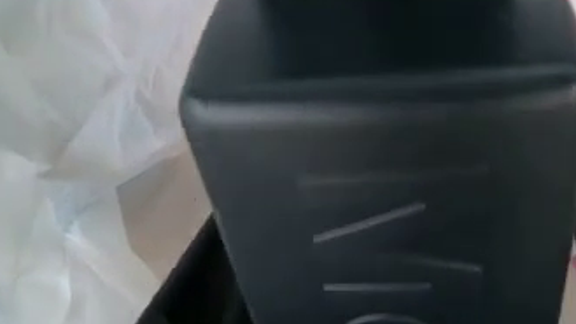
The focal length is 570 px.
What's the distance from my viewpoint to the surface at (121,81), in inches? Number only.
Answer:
4.4
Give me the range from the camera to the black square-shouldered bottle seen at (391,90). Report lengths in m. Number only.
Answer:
0.049
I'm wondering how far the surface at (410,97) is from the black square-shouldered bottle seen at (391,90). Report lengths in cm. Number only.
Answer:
0.2
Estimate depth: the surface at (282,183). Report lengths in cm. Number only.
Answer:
5.6
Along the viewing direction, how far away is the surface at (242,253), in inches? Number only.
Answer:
2.5
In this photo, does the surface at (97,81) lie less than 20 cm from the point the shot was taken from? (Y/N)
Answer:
Y
